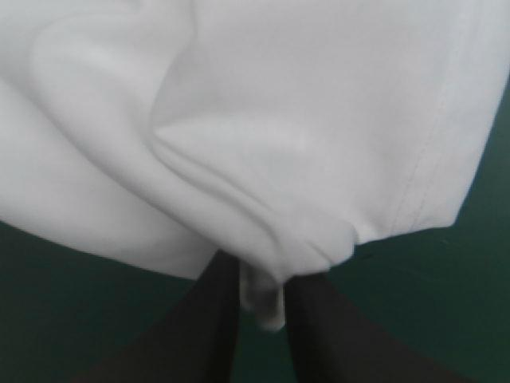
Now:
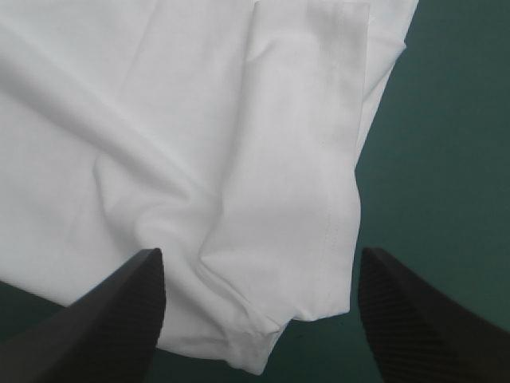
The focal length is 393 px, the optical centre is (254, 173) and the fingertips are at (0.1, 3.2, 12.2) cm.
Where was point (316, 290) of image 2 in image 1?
[398, 195]
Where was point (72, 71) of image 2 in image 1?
out of view
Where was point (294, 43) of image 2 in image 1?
out of view
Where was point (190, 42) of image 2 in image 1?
out of view
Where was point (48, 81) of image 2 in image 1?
out of view
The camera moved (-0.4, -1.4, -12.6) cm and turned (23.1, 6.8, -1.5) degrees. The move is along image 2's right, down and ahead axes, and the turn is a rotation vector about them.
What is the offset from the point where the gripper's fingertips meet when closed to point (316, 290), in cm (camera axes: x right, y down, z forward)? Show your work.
Same point in image 1: (398, 195)
Lens distortion: small
Corrected for the turn = (398, 195) rotated by (-23.1, -6.8, 1.5) degrees = (357, 367)
Parallax in y = 367 - 290 = 77 px
Pixels from centre = 367 - 173 = 194 px
Depth = (focal length * move down - pixels from centre * move ahead) / parallax = (393 * (-1.4) - 194 * (-12.6)) / 77 = (-550.2 - (-2444.4)) / 77 = 1894.2 / 77 = 24.6 cm
Right of the camera = (x - centre x) * depth / focal length = (316 - 254) * 24.6 / 393 = 3.9 cm
Down from the camera = (y - centre y) * depth / focal length = (290 - 173) * 24.6 / 393 = 7.3 cm
Offset = (right, down, depth) - fingertips = (3.9, 7.3, 24.6) - (0.1, 3.2, 12.2) = (3.8, 4.1, 12.4) cm
Would the fingertips close on that exact spot? no
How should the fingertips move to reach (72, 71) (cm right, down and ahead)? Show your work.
Same point in image 1: out of view, so can't triangulate
Estimated depth ~ 26.0 cm
Right of the camera = (x - centre x) * depth / focal length = (72 - 254) * 26.0 / 393 = -12.0 cm
Down from the camera = (y - centre y) * depth / focal length = (71 - 173) * 26.0 / 393 = -6.7 cm
Offset = (right, down, depth) - fingertips = (-12.0, -6.7, 26.0) - (0.1, 3.2, 12.2) = (-12.1, -9.9, 13.8) cm
Would the fingertips close on that exact spot? no
